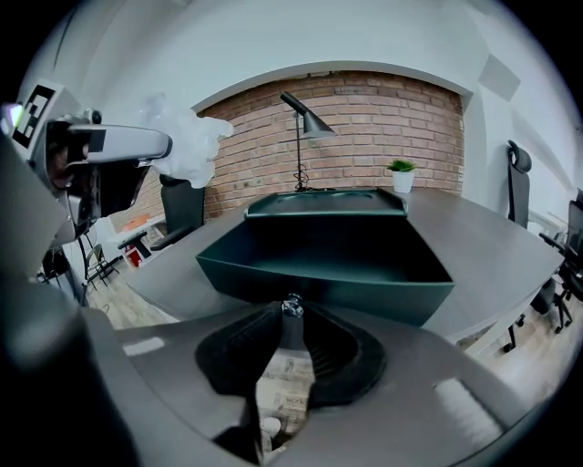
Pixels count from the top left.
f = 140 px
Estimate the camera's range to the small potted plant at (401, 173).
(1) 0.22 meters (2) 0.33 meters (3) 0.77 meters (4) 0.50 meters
4
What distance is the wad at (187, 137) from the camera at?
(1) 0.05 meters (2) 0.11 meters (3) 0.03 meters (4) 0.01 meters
2
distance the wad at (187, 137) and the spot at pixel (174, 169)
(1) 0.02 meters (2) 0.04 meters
2
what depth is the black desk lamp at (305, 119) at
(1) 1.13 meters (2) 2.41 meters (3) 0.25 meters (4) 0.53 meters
4
